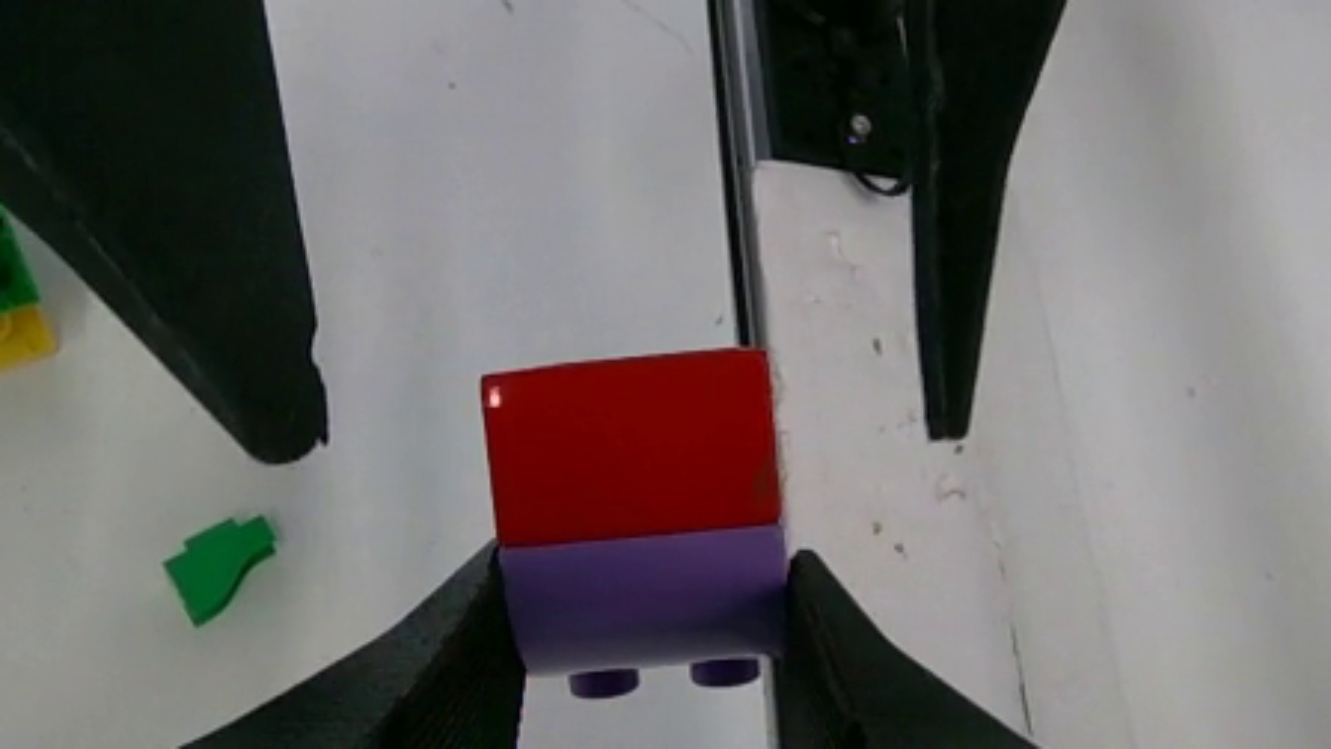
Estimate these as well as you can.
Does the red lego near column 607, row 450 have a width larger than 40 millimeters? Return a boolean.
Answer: False
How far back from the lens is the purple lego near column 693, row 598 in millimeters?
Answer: 131 millimeters.
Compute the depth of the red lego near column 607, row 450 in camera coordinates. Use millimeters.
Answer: 128 millimeters from the camera.
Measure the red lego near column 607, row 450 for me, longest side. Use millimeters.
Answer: Probably 31 millimeters.
